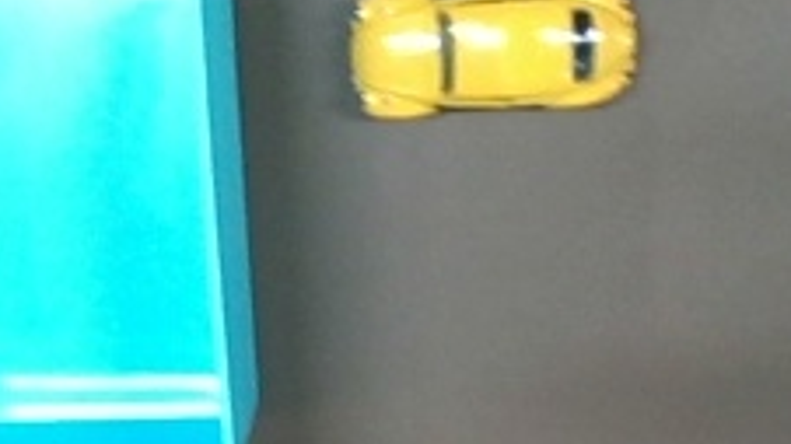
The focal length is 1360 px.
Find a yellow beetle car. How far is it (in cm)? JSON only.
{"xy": [495, 43], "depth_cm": 48.6}
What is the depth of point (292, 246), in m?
0.55
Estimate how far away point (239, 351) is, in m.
0.50
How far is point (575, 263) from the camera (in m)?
0.55
